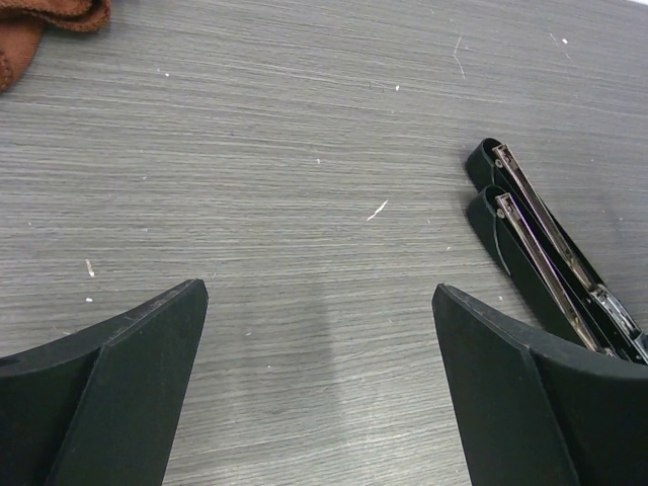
Roughly how far is the spot at (163, 463) from the stapler at (547, 253) in the actual scene? Use cm.
roughly 29.5 centimeters
How far off is the spot at (163, 463) from whoever took this picture? Use cm.
roughly 11.2 centimeters
Tell me if the spot at (281, 439) is beyond 30 centimeters from the camera.
no
Could you check which is nearer to the camera, the stapler at (547, 253) or the spot at (66, 99)?
the spot at (66, 99)
From the camera's point of view, how much farther is the spot at (309, 154) than the spot at (196, 254)? Use cm.
roughly 5.1 centimeters
Where along the depth axis is the spot at (114, 31), counting from the camera? Use cm.
roughly 27.2 centimeters
What's the camera's distance to the spot at (589, 165)? Use cm.
roughly 38.6 centimeters
For the log: distance between the spot at (281, 439) and the spot at (114, 31)? Use cm.
roughly 28.8 centimeters
